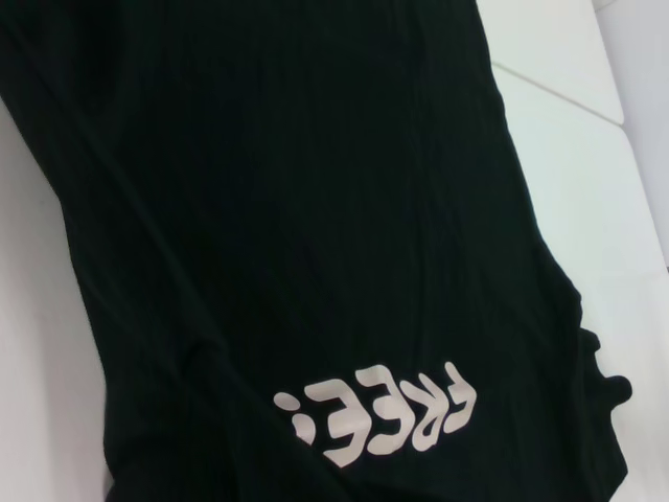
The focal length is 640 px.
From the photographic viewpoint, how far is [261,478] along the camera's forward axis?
11.56 inches

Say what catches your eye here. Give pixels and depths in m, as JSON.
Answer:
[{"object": "shirt", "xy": [315, 231], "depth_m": 0.376}, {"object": "white table", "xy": [585, 200], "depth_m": 0.716}]

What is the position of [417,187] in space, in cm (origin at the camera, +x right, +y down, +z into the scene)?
(6.7, -5.0, 47.0)

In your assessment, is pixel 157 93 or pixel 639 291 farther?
pixel 639 291

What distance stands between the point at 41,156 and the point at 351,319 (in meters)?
0.191

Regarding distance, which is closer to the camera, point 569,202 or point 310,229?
point 310,229

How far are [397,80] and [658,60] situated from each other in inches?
22.32

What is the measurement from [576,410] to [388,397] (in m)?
0.232

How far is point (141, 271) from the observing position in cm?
28.4

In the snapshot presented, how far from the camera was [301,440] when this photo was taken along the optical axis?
314mm

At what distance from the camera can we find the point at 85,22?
0.303 metres

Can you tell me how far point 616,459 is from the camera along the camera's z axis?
54.9cm

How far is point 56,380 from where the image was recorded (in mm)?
247

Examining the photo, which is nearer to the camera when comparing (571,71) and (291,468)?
(291,468)

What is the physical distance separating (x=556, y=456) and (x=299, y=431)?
0.868 ft

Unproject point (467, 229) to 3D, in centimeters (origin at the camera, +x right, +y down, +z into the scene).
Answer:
(11.1, -2.0, 50.5)

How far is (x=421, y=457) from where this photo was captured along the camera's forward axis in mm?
385

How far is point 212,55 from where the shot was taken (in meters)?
0.357
